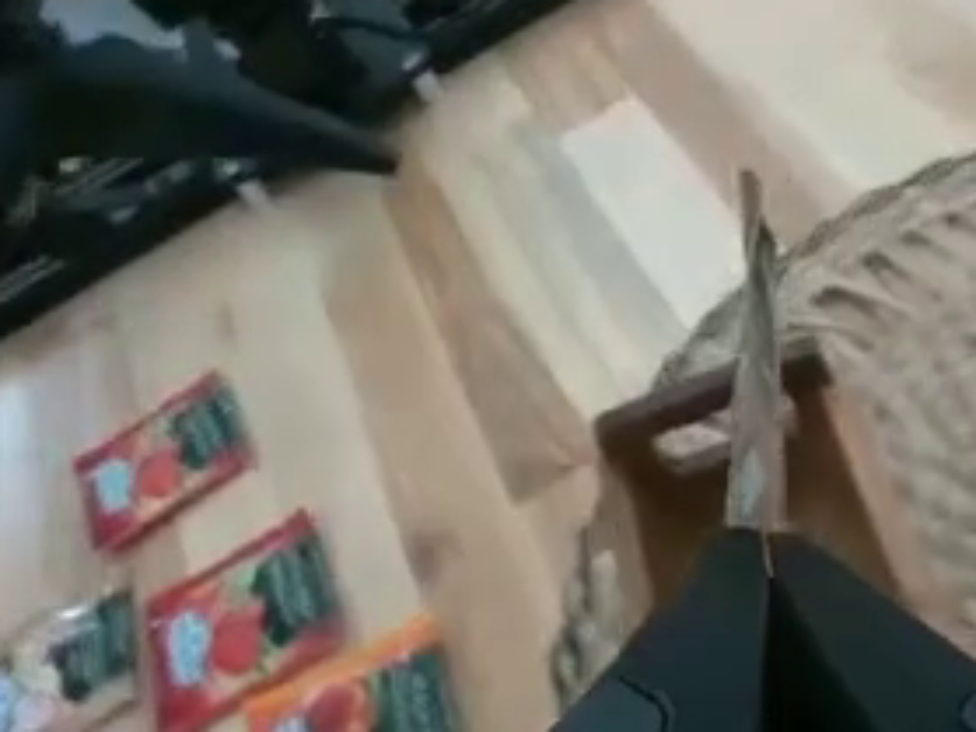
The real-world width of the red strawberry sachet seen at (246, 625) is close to 3.0 inches.
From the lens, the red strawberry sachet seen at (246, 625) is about 16.3 inches away.
